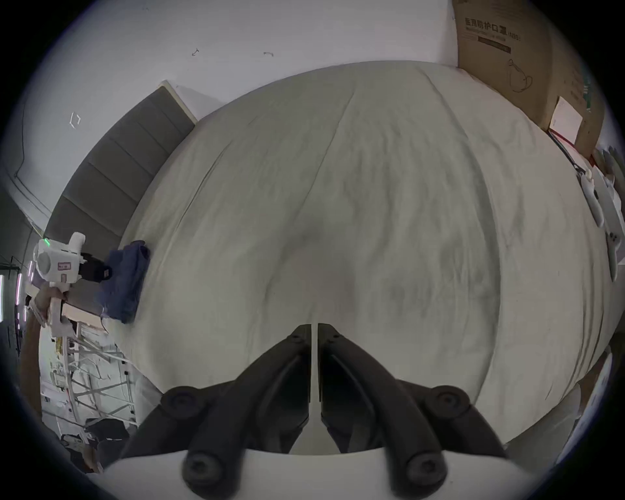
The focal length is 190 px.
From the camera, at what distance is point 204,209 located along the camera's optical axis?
288 mm

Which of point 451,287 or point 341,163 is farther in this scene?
point 341,163

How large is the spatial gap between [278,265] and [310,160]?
164mm

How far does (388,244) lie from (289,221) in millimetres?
114

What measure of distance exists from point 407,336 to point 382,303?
37mm

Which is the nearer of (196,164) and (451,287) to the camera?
(451,287)

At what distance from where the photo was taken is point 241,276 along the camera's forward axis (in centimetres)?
20.4

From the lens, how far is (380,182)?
0.661 ft

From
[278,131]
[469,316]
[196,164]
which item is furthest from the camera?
[196,164]

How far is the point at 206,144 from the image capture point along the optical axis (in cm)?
46.6

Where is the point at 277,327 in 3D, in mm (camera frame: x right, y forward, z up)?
(-33, 167, -74)

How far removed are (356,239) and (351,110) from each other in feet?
0.962

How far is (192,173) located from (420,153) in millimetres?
497

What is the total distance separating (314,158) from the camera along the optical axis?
0.834 ft

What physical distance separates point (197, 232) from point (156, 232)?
0.626ft

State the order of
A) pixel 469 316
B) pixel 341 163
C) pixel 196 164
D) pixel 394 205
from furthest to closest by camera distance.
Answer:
pixel 196 164
pixel 341 163
pixel 394 205
pixel 469 316

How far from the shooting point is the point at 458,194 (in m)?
0.164

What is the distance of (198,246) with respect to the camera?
0.826 ft

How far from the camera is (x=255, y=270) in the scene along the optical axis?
0.659 ft

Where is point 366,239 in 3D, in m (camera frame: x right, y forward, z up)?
(0.053, 0.177, 0.011)

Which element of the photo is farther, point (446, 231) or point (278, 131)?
point (278, 131)

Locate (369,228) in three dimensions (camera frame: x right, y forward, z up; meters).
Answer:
(0.058, 0.181, 0.022)

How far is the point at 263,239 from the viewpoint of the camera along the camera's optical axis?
0.216 m
